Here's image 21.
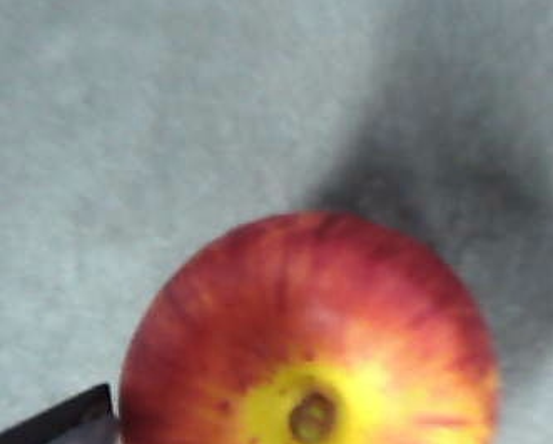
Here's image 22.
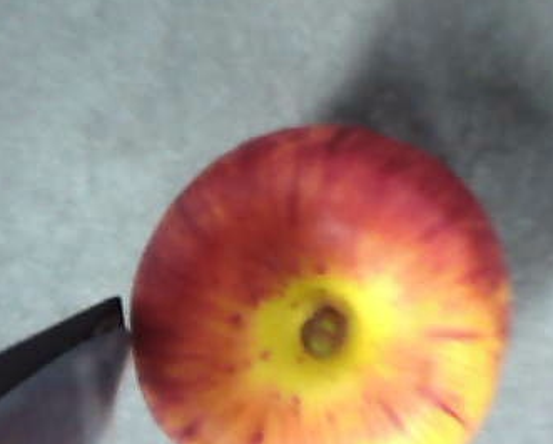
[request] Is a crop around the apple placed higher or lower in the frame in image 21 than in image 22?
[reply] lower
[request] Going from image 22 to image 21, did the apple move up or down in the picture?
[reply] down
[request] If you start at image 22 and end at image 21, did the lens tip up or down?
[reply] up
